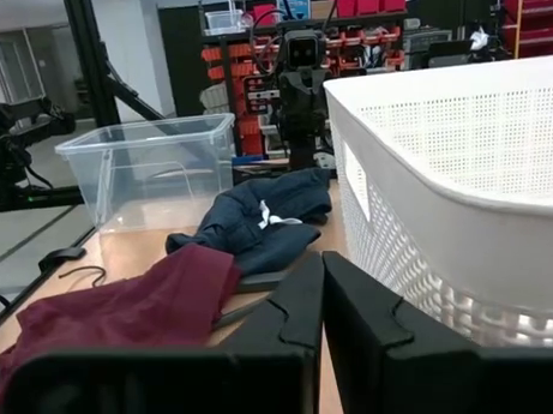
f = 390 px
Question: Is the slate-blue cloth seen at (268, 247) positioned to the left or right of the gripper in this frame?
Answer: left

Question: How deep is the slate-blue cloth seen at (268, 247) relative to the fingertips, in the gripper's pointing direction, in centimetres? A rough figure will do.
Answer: 33

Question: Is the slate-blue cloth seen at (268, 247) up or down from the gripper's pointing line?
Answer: down

